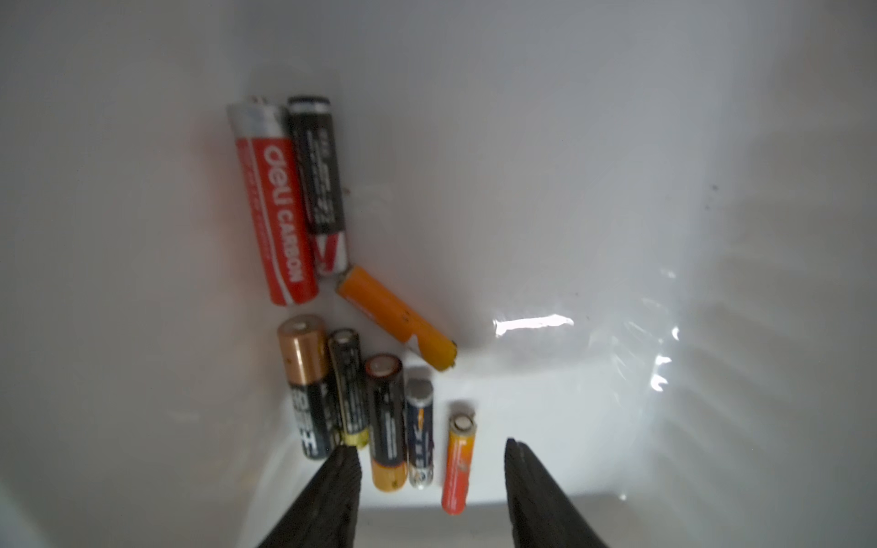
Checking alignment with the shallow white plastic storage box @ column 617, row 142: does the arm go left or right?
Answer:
The answer is right.
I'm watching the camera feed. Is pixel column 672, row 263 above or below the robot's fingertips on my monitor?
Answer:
Pixel column 672, row 263 appears above the robot's fingertips in the picture.
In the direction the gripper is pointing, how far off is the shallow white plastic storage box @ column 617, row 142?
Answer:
0.034 m from the fingertips.
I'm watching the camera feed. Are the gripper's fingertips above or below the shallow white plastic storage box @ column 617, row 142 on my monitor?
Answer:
The gripper's fingertips appear below the shallow white plastic storage box @ column 617, row 142 in the image.
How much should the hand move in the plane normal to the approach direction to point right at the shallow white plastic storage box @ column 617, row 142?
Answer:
The gripper should go 0.053 m right and 0.082 m up.
